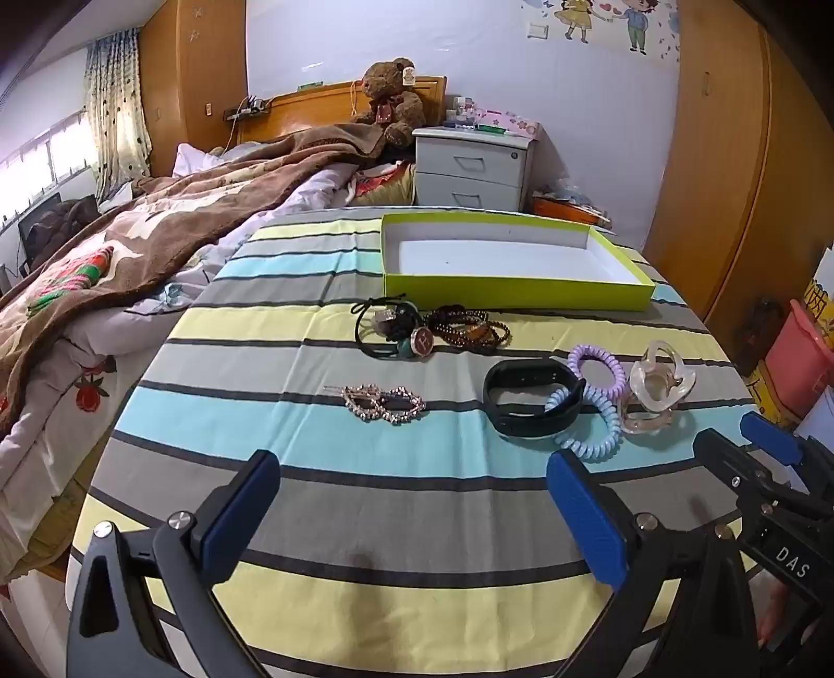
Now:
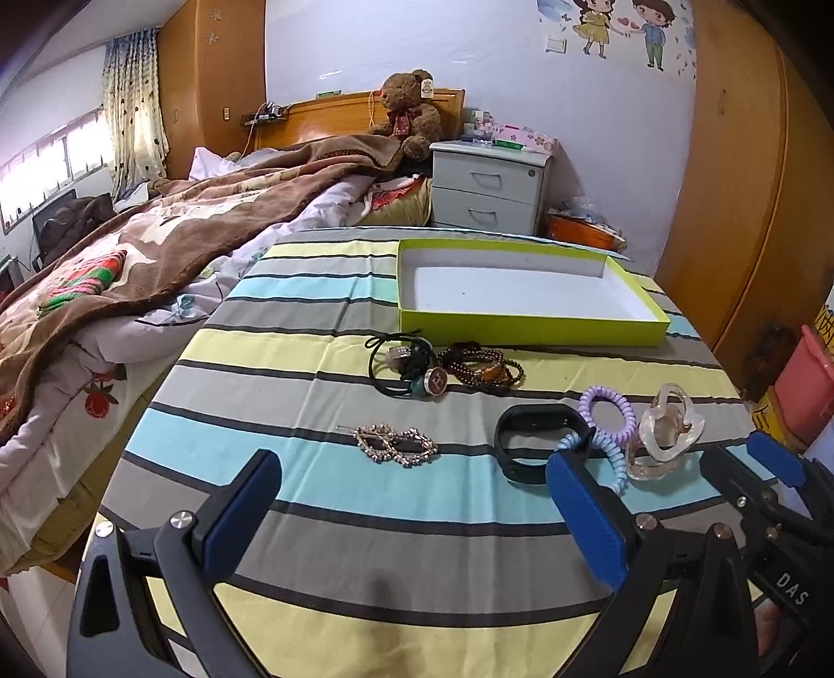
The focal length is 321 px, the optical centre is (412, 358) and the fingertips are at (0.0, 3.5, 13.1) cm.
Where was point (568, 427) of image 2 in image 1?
[558, 382]
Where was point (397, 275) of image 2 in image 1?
[382, 248]
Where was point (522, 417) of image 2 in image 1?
[510, 372]
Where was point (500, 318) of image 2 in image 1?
[485, 280]
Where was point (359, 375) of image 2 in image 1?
[346, 340]
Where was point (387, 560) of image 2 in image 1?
[378, 520]
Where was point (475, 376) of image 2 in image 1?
[461, 336]
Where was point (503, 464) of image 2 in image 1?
[494, 419]
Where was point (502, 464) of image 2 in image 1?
[493, 418]
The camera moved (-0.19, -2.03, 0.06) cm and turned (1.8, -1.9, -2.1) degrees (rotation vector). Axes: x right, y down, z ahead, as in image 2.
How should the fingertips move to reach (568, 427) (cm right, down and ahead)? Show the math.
Match in image 1: (558, 382)
Lens distortion: too large to triangulate
Estimated depth ≈ 19.2 cm
Right of the camera ≈ 10.4 cm
Down from the camera ≈ 4.6 cm
From the fingertips = (right, down, depth) − fingertips = (10.4, 4.6, 19.2) − (0.0, 3.5, 13.1) = (10.4, 1.1, 6.1) cm
Between the fingers? no
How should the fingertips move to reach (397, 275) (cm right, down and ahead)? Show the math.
Match in image 1: (382, 248)
Lens distortion: too large to triangulate
Estimated depth ≈ 28.5 cm
Right of the camera ≈ -1.3 cm
Down from the camera ≈ -7.6 cm
From the fingertips = (right, down, depth) − fingertips = (-1.3, -7.6, 28.5) − (0.0, 3.5, 13.1) = (-1.3, -11.1, 15.4) cm
Between the fingers? no
